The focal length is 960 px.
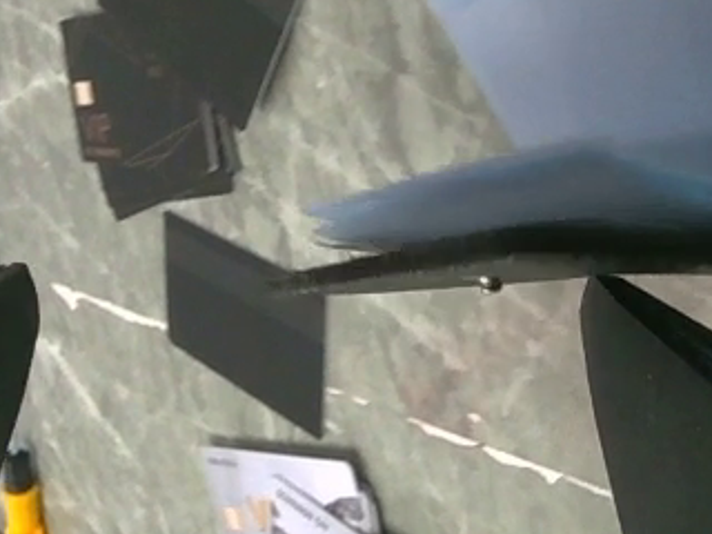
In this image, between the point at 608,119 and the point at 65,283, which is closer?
the point at 608,119

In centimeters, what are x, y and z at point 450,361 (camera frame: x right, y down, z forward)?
(2.5, 2.5, 26.0)

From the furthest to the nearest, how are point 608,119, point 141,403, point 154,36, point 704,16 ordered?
point 141,403, point 154,36, point 608,119, point 704,16

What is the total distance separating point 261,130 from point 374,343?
7.3cm

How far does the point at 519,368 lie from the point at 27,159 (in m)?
0.258

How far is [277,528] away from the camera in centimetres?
33.2

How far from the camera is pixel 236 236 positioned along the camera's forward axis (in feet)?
1.034

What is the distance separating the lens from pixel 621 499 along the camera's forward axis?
132mm

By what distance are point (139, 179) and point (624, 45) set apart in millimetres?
228

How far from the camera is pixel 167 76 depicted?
30.7 centimetres

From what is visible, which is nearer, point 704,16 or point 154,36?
point 704,16

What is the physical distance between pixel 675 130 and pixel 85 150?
10.23 inches

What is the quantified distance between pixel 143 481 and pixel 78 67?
17.7 cm

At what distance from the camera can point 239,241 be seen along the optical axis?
314 millimetres

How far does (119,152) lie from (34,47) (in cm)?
7.5

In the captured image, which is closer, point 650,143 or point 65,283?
point 650,143

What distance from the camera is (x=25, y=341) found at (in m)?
0.148

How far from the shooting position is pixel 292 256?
0.297 metres

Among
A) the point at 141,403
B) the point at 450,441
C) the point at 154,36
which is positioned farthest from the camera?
the point at 141,403

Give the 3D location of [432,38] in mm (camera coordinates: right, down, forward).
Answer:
(19, -56, 232)

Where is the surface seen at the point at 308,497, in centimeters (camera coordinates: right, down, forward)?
(-1.5, 7.3, 31.5)

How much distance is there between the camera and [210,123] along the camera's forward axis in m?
0.300

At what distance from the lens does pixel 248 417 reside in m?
0.341
